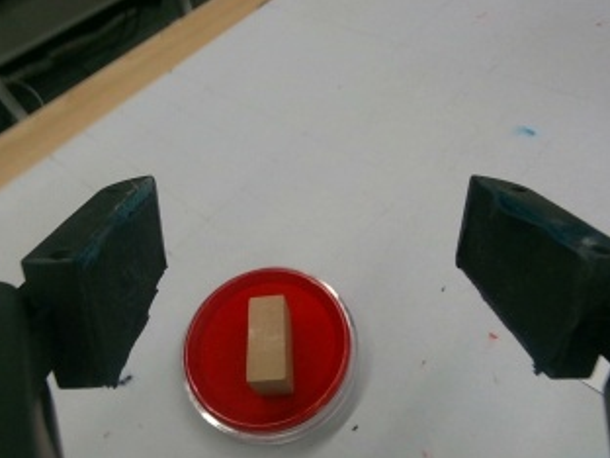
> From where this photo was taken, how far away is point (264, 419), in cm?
16.9 centimeters
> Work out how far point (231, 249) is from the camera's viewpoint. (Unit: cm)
23.8 centimeters
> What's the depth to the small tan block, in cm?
16.2 centimeters
